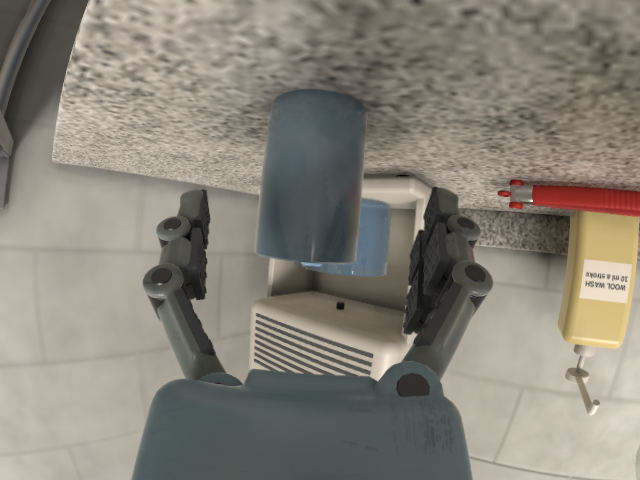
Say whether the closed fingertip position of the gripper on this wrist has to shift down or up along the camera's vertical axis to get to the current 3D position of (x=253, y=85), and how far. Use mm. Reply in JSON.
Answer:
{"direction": "up", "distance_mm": 71}

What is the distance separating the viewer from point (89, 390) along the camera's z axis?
0.400m

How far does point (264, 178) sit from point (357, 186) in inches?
2.01

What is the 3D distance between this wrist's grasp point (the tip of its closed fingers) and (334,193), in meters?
0.015

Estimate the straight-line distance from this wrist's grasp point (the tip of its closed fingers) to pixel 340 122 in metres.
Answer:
0.051

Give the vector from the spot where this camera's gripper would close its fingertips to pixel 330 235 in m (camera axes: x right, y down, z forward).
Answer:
(0.007, 0.010, 0.004)

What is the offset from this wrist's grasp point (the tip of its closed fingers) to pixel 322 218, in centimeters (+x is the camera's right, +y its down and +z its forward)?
(0.3, 0.2, 0.2)

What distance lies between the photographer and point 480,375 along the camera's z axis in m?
0.509

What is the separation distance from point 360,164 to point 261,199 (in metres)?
0.058

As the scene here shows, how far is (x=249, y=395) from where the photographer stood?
0.170 feet

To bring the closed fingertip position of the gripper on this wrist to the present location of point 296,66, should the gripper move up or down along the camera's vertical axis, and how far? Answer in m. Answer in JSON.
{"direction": "up", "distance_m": 0.068}

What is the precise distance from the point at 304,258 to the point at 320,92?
0.285ft

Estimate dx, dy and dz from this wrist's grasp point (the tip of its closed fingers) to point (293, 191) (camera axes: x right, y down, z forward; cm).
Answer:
(-1.1, -1.2, 0.1)

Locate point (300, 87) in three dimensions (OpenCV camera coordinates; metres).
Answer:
(-0.010, -0.080, 0.144)

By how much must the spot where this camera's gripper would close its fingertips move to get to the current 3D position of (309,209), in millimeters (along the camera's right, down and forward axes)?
(-3, -3, 1)

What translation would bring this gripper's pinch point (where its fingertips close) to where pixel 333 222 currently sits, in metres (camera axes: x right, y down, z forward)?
(0.009, 0.003, 0.004)

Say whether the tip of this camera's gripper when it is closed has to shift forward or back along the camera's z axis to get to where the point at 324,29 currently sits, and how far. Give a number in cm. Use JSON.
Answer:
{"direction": "back", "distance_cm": 5.3}

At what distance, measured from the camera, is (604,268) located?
10.13 inches

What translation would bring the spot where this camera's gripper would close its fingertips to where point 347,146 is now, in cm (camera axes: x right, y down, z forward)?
(1.7, -3.7, 0.5)

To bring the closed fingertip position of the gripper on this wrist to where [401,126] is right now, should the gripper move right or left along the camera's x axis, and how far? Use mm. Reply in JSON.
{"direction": "right", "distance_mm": 56}
